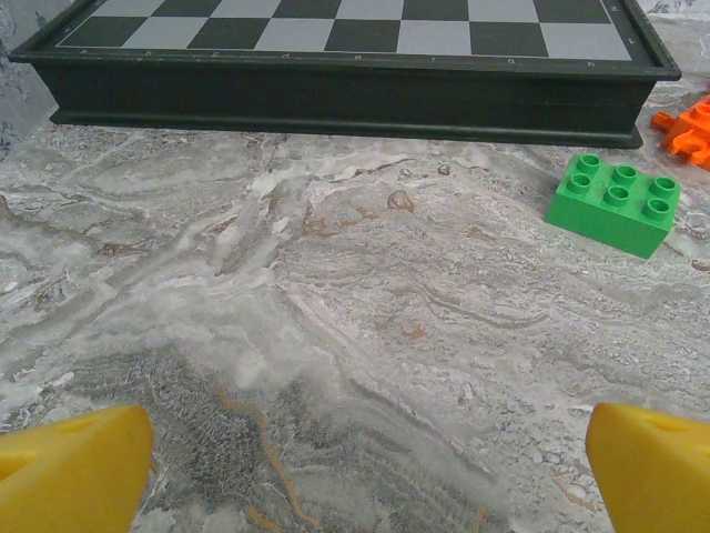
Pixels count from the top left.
Q1. Would a sideways shift to the camera's right take the gripper away from or toward the orange block at 686,139?
A1. toward

Q2. To shove the orange block at 686,139 toward the middle of the image, which side of it do you press on, right or left?
A2. right

